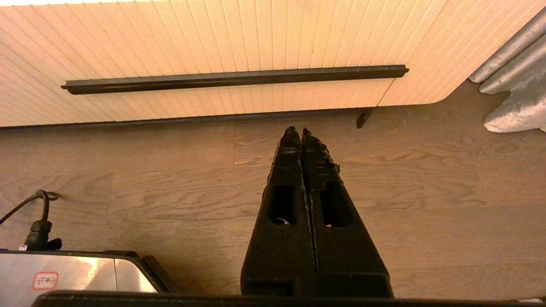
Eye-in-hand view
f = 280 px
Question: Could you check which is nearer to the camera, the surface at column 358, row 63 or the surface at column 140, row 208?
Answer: the surface at column 358, row 63

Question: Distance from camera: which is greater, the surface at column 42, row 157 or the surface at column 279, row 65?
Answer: The surface at column 42, row 157 sits farther back.

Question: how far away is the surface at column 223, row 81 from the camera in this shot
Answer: Close to 48.0 cm.

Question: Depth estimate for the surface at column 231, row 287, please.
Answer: I'd estimate 59.7 cm.

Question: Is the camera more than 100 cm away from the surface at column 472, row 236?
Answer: no

